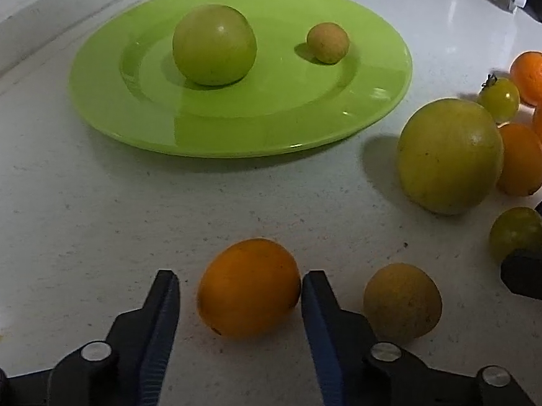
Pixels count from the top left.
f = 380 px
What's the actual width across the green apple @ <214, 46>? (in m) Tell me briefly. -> roughly 0.048 m
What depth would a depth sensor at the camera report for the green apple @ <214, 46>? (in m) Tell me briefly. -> That's 0.197 m.
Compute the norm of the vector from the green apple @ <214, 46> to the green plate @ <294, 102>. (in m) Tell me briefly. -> roughly 0.053 m
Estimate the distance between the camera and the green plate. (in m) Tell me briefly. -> Close to 0.206 m.
